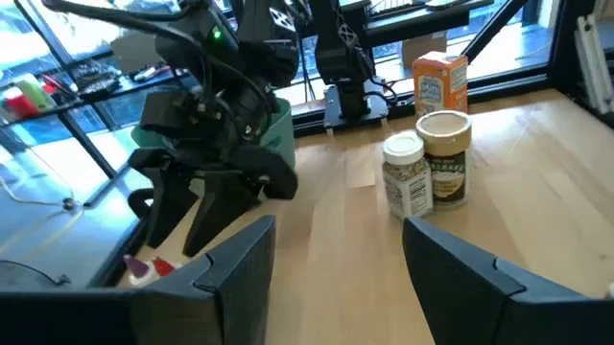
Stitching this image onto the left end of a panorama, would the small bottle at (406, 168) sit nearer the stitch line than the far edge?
Yes.
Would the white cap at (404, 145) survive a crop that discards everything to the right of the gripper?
No.
